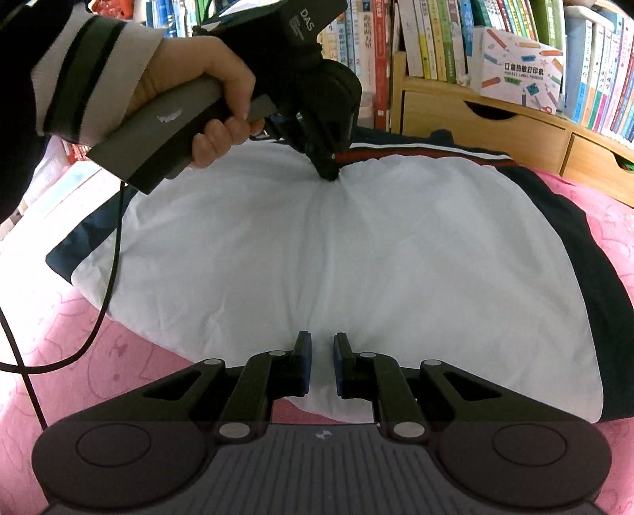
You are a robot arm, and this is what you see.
> Please tell me the depth of the spot at (543,170) as seen from the camera. I need it in centimetres. Round it. Just the number.
30
> Please tell me the depth of the spot at (464,122) as seen from the camera. I need it in centimetres. Round it. Just the number.
30
> Please tell me the depth of the spot at (198,129) as seen from the camera. I need it in centimetres. Round it. Just the number.
13
> Please tell me the depth of the spot at (428,294) as seen from the camera. I need it in centimetres. Round it. Just the number.
15
